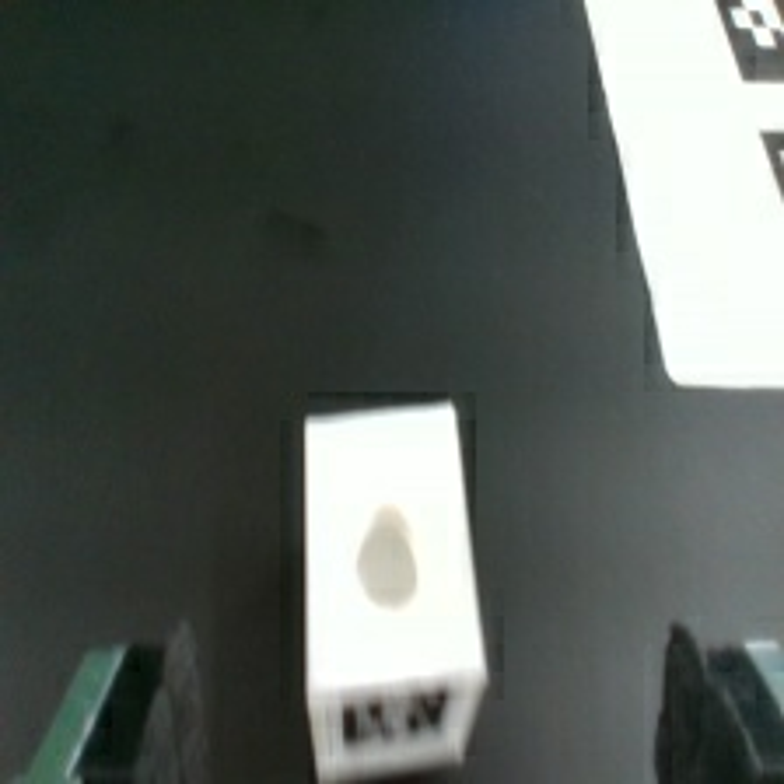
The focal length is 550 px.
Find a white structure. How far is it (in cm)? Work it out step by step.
Pixel: (397, 652)
Endpoints: (307, 601), (474, 582)
Size in the image = √((474 - 307)² + (601 - 582)²) = 168 px
True size ≈ 3.1 cm
Distance from the camera = focal length × true size / size in the image = 550 × 3.1 / 168 = 10.1 cm
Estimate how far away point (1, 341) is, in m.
0.15
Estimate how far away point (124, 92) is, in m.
0.19
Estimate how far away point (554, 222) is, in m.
0.18
